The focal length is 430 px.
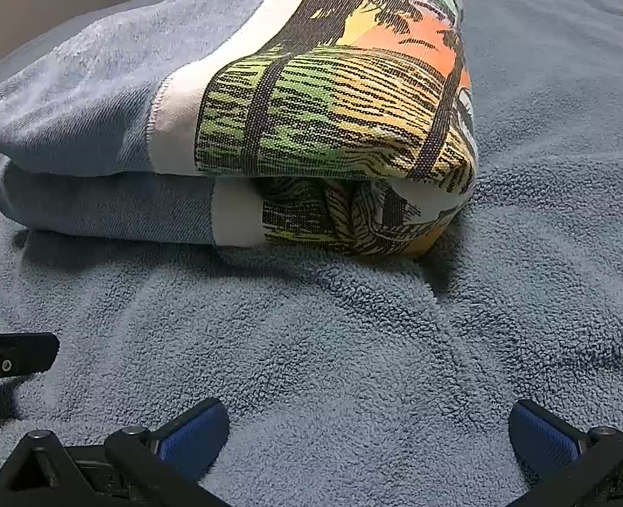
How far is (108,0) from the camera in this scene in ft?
6.498

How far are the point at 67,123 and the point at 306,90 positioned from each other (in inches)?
4.43

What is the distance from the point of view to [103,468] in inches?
3.05

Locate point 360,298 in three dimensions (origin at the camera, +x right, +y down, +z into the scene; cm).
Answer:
(1.9, 1.7, 16.7)

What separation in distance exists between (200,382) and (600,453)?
136 mm

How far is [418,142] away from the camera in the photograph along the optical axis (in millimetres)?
142

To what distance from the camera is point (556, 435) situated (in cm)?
8.7

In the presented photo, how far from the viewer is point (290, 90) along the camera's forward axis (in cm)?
15.4

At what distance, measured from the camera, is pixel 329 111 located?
0.488 ft

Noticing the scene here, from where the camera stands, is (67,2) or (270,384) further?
(67,2)

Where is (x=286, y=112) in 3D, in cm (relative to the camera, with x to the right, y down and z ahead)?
(-1.0, -5.1, 15.3)

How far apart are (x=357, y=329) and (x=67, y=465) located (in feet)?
0.375

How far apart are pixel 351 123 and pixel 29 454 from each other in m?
0.135

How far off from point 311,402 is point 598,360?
0.347 ft

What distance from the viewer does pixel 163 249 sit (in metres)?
0.212

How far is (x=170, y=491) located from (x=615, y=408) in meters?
0.141

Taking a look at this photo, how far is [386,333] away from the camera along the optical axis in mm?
157

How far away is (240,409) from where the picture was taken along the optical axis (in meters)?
0.150

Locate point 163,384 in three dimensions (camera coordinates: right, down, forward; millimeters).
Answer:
(-59, 49, 159)

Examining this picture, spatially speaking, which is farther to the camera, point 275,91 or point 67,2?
point 67,2
